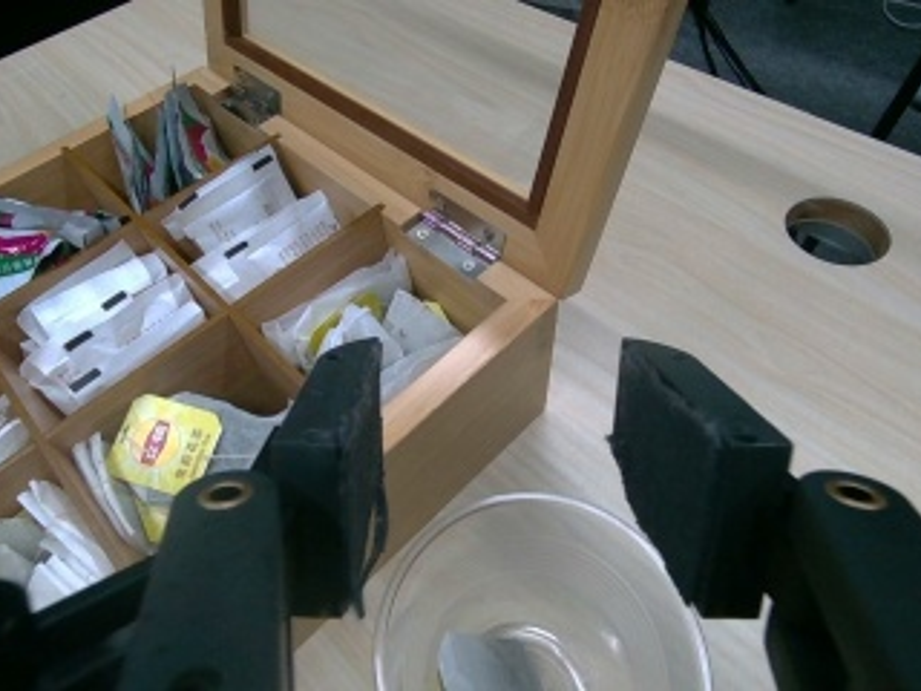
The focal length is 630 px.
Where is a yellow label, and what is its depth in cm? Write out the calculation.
Pixel: (165, 444)
Opposite edges: (120, 433), (209, 458)
Size in pixels = sqrt((209 - 120)^2 + (458 - 433)^2) = 92 px
Real size: about 3.1 cm
Depth = focal length * real size / size in pixels = 630 * 3.1 / 92 = 21.2 cm
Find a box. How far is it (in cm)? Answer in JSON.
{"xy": [389, 171], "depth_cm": 24.7}
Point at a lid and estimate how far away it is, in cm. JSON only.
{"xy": [479, 96], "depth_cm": 40.8}
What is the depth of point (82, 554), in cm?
18.0
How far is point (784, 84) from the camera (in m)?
1.419
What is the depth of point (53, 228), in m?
0.252
